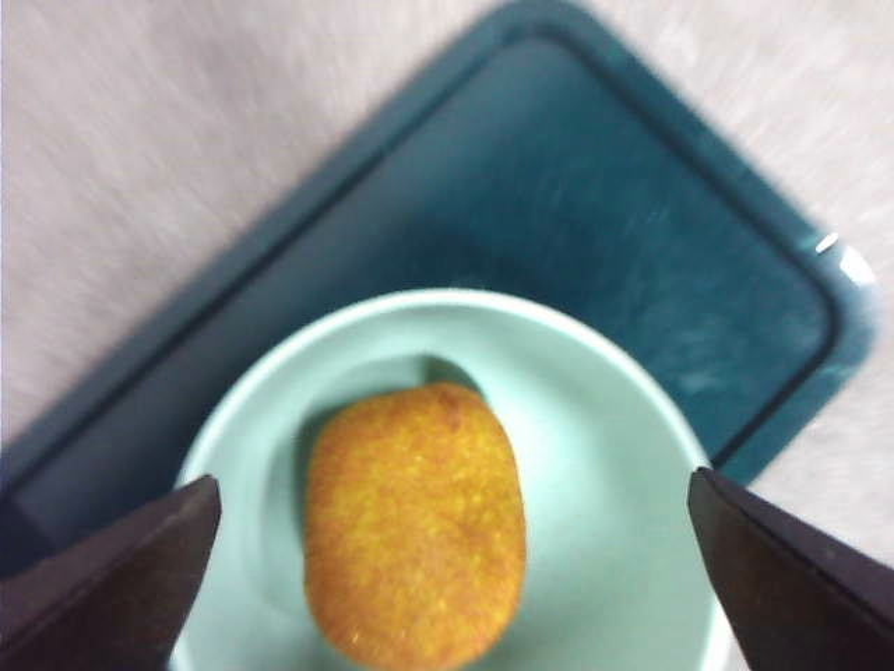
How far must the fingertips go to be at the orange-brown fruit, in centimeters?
about 3.0 cm
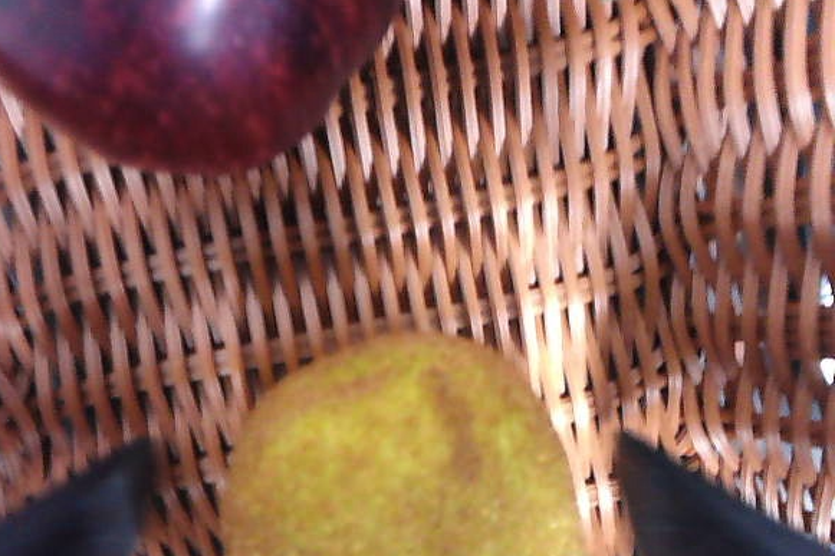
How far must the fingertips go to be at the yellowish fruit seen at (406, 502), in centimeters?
about 3.6 cm
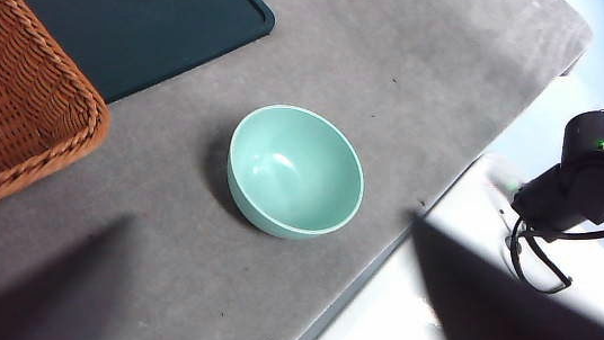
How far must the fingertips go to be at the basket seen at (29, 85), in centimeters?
about 34.0 cm
